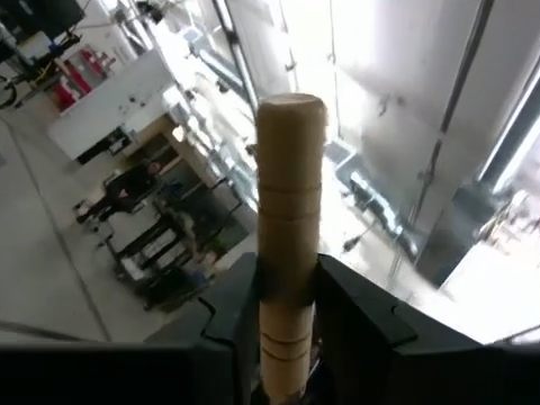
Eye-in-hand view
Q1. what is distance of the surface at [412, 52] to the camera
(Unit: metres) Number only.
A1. 2.57

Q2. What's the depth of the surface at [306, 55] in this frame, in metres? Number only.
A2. 3.68

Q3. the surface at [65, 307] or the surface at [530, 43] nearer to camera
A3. surface at [530, 43]

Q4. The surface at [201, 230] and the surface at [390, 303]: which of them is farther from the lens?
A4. surface at [201, 230]

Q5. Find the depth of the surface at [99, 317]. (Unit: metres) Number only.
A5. 3.09

